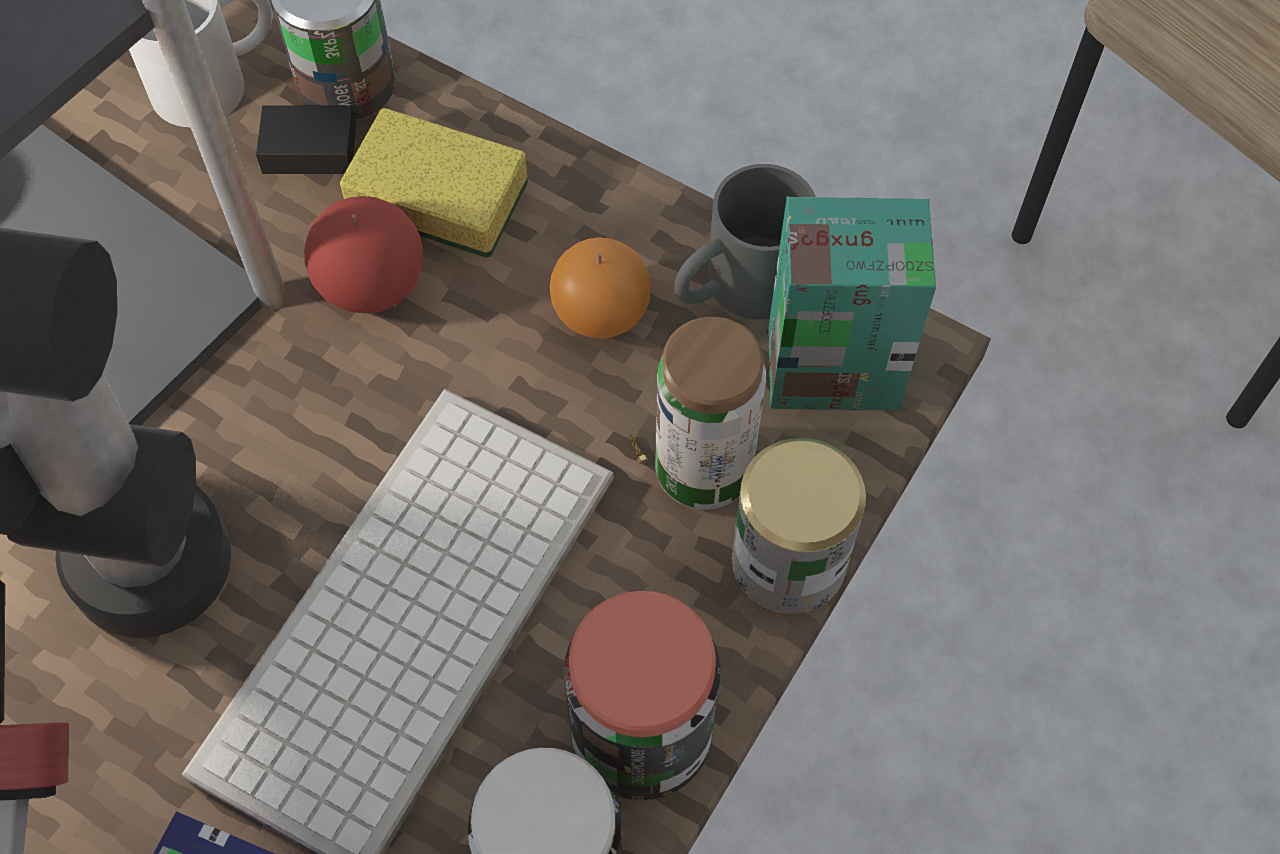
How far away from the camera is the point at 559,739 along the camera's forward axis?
1026 millimetres

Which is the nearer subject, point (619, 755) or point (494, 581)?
point (619, 755)

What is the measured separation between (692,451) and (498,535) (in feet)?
0.47

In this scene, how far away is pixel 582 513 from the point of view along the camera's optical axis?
3.543 ft

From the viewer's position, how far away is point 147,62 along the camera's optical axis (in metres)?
1.18

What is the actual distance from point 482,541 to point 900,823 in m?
1.03

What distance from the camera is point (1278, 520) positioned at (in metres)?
2.11

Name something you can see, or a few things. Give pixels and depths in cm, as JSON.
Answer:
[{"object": "keyboard", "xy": [400, 632], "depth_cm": 103.9}, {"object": "can", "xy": [338, 52], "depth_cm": 116.7}]

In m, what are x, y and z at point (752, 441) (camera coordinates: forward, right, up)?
(1.034, 0.070, -0.009)

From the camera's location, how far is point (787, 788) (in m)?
1.95

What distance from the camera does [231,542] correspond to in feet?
3.56

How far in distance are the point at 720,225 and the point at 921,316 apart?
0.508ft

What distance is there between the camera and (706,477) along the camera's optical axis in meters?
1.05

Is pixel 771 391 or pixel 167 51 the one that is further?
pixel 771 391

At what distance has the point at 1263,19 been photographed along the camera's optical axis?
1890mm

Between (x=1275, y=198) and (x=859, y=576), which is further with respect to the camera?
(x=1275, y=198)

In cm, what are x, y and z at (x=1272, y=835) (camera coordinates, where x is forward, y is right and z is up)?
(192.7, 73.1, -47.2)

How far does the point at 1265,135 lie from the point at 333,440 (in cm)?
117.4
